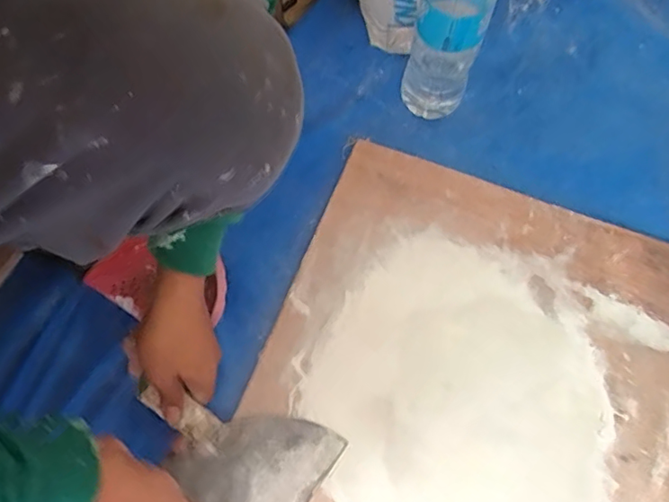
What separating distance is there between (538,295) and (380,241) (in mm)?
180

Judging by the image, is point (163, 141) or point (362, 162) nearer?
point (163, 141)

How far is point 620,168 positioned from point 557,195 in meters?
0.086

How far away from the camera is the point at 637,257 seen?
1.996 feet

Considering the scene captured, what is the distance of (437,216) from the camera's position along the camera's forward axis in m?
0.630

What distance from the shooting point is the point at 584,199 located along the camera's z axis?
2.064 ft

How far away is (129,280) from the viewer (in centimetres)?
55.9

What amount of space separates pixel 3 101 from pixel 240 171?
4.14 inches

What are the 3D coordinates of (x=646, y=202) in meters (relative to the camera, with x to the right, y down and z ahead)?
(0.365, -0.058, 0.635)

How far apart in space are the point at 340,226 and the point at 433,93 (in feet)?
0.663

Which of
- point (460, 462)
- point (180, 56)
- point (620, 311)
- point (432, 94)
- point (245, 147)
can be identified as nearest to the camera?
point (180, 56)

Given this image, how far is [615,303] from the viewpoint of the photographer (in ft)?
1.922

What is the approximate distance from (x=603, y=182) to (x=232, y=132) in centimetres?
53.8

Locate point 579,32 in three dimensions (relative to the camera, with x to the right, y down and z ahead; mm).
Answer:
(348, -311, 753)

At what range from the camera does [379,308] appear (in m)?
0.582

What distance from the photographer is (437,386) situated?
0.544 metres

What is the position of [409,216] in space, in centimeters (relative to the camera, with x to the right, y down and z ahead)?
(8.7, -4.0, 62.6)

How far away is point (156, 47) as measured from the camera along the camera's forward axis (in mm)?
210

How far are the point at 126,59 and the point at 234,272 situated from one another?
41.3 cm

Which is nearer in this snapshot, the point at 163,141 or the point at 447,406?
the point at 163,141

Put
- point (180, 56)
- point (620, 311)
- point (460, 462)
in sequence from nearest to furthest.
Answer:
point (180, 56)
point (460, 462)
point (620, 311)

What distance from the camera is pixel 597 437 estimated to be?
1.754 ft
